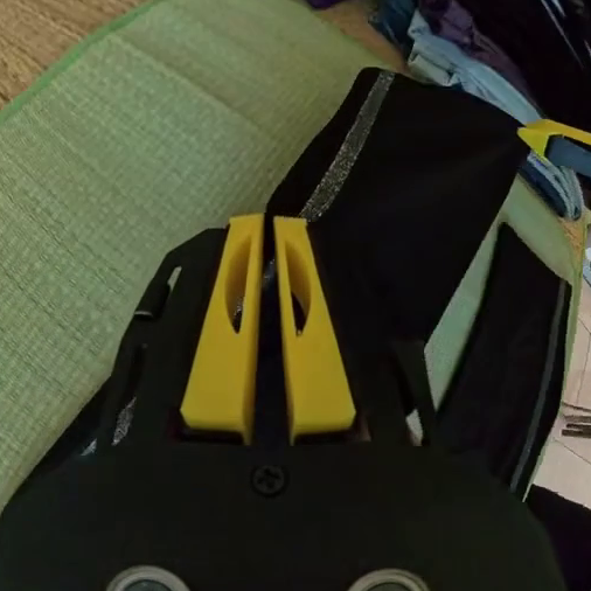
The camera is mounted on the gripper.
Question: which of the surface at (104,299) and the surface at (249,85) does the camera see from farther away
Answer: From the camera's viewpoint, the farther of the surface at (104,299) and the surface at (249,85) is the surface at (249,85).

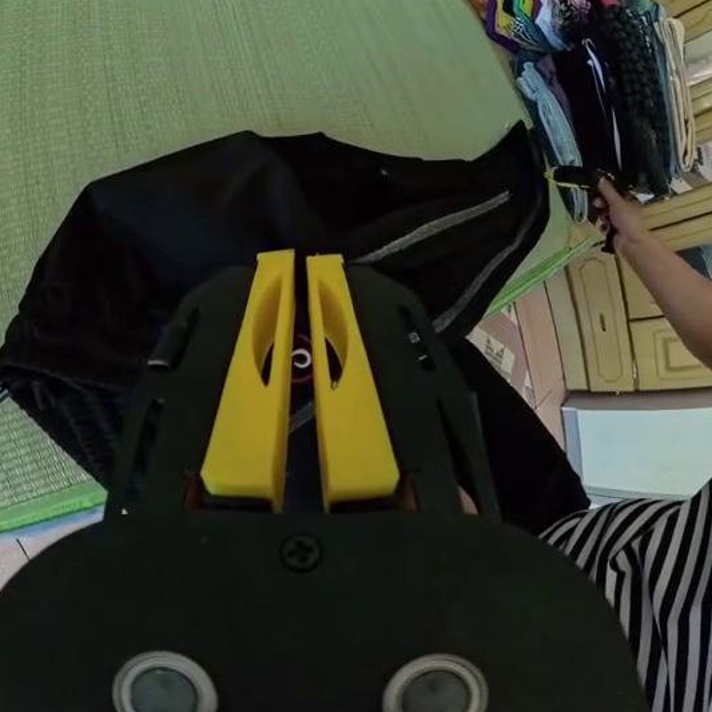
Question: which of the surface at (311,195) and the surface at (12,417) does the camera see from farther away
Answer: From the camera's viewpoint, the farther of the surface at (311,195) and the surface at (12,417) is the surface at (311,195).

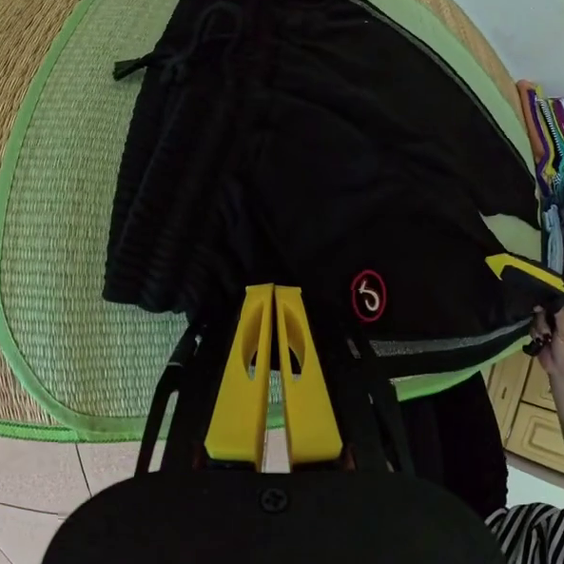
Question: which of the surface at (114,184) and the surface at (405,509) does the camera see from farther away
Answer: From the camera's viewpoint, the farther of the surface at (114,184) and the surface at (405,509) is the surface at (114,184).

